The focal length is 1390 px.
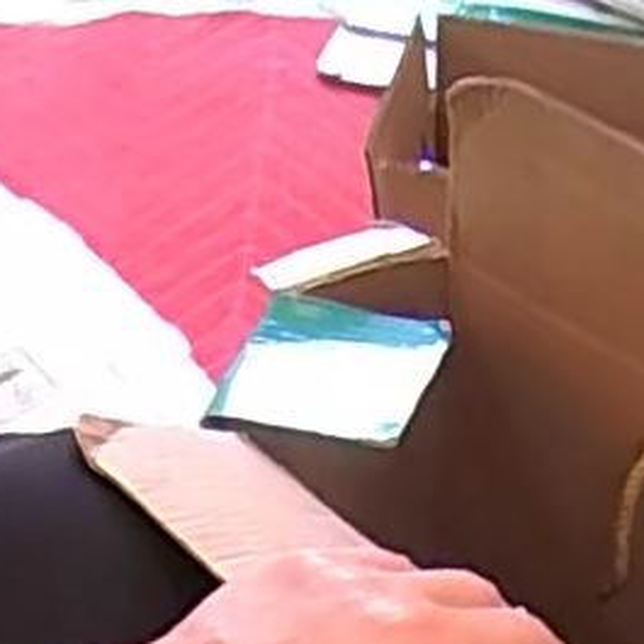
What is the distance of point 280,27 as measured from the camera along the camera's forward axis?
1281 millimetres

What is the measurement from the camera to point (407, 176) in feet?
2.54

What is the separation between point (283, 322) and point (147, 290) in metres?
0.56

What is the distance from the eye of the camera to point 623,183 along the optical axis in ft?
1.47

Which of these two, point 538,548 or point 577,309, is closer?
point 577,309

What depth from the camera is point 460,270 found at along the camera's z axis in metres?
0.54

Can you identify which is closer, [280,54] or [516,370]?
[516,370]

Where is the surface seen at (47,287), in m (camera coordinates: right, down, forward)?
(-0.204, -0.024, 1.051)

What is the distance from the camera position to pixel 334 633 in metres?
0.31

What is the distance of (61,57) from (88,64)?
2.7 centimetres

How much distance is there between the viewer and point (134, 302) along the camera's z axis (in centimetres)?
104.4

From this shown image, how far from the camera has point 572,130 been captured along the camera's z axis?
45.0 cm

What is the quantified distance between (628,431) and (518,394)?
0.171ft

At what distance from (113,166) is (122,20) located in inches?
7.23

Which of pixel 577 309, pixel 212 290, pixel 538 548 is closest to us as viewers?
pixel 577 309

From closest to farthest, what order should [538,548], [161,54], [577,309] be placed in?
[577,309]
[538,548]
[161,54]

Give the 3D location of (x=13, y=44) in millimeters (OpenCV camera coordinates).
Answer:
(-271, -242, 1262)

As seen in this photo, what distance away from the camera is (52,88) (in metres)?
1.20

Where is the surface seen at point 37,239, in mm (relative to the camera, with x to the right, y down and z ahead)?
(-216, -62, 1079)

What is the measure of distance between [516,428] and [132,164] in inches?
25.06

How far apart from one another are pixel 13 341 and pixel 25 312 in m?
0.02

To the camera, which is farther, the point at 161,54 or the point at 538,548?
the point at 161,54

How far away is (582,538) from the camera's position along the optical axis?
23.40 inches
